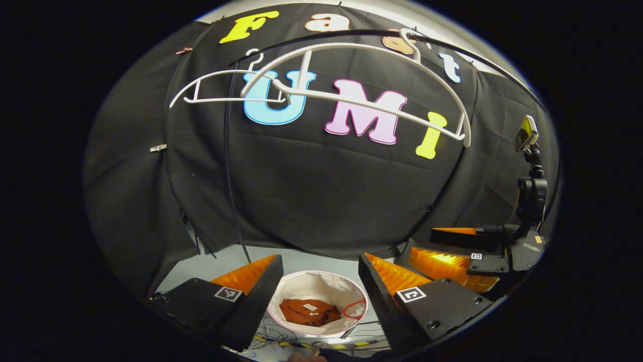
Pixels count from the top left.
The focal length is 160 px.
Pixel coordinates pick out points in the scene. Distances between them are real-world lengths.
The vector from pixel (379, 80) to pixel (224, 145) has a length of 71.2cm.
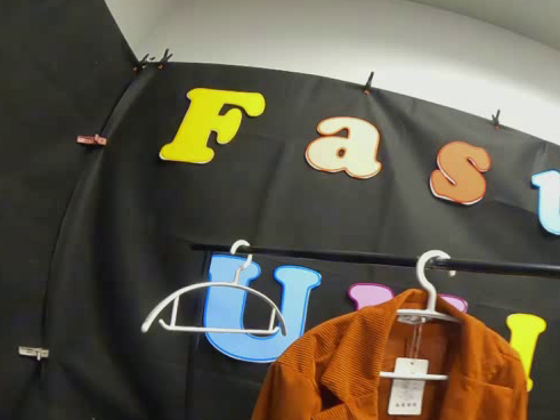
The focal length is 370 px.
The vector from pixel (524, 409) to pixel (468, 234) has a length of 72.5cm.
